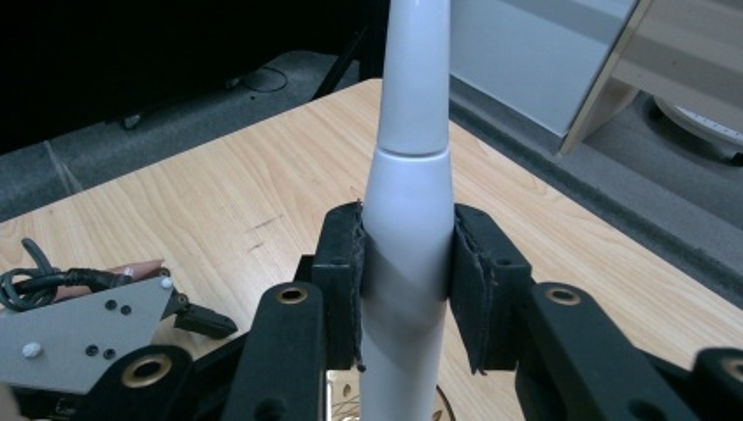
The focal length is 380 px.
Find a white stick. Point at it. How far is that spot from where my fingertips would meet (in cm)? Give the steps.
Where the fingertips would meet: at (400, 239), depth ~ 11.2 cm
White stick: at (407, 176), depth ~ 8.5 cm
Forward = object depth - fingertip depth = 8.5 - 11.2 = -2.7 cm
Right of the fingertips ~ -0.1 cm
Down from the fingertips ~ -1.6 cm
Distance = sqrt(forward**2 + right**2 + down**2) = sqrt((-2.7)**2 + (-0.1)**2 + (-1.6)**2) = 3.1 cm
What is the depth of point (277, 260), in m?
0.345
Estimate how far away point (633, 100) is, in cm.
165.2
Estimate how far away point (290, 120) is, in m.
0.484
